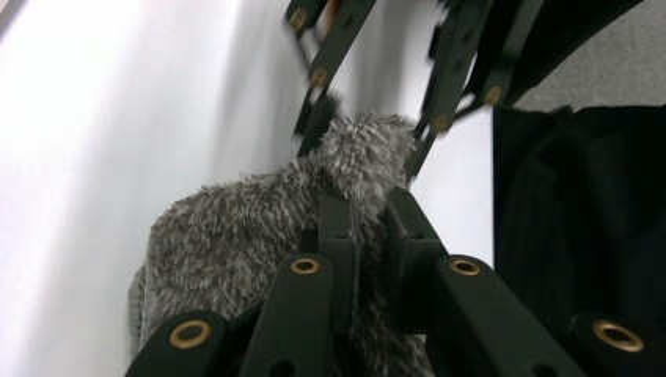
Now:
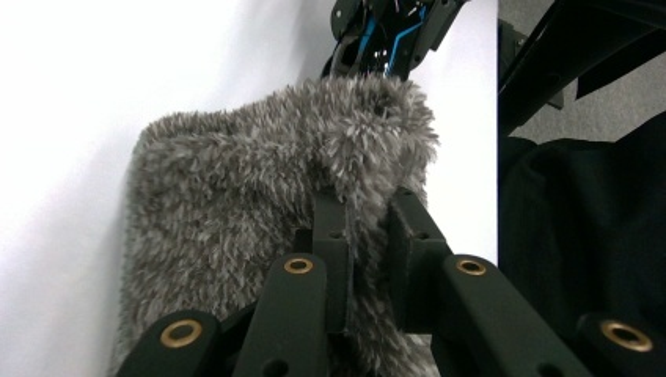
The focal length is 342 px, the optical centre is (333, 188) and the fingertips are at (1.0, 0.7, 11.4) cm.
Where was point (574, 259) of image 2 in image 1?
[586, 270]
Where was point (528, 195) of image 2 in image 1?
[537, 198]
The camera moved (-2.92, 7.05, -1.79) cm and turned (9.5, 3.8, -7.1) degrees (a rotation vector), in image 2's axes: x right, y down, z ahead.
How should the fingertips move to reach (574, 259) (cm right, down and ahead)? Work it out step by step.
In image 1: (586, 270)
Lens distortion: small
With the camera's turn undone = (586, 270) rotated by (-9.5, -3.8, 7.1) degrees = (551, 358)
Shift in y = 358 - 259 = 99 px
Pixels from centre = 358 - 188 = 170 px
Depth = (focal length * move down - pixels from centre * move ahead) / shift = (342 * 7.05 - 170 * (-1.79)) / 99 = (2411.1 - (-304.3)) / 99 = 2715.4 / 99 = 27.4 cm
Right of the camera ≈ 19.5 cm
Down from the camera ≈ 5.8 cm
From the fingertips = (right, down, depth) - fingertips = (19.5, 5.8, 27.4) - (1.0, 0.7, 11.4) = (18.5, 5.1, 16.0) cm
Would the fingertips close on that exact spot? no
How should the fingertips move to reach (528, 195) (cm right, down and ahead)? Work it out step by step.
In image 1: (537, 198)
Lens distortion: small
With the camera's turn undone = (537, 198) rotated by (-9.5, -3.8, 7.1) degrees = (506, 278)
Shift in y = 278 - 195 = 83 px
Pixels from centre = 278 - 188 = 90 px
Depth = (focal length * move down - pixels from centre * move ahead) / shift = (342 * 7.05 - 90 * (-1.79)) / 83 = (2411.1 - (-161.1)) / 83 = 2572.2 / 83 = 31.0 cm
Right of the camera ≈ 17.9 cm
Down from the camera ≈ 0.6 cm
From the fingertips = (right, down, depth) - fingertips = (17.9, 0.6, 31.0) - (1.0, 0.7, 11.4) = (16.9, -0.1, 19.6) cm
Would the fingertips close on that exact spot? no
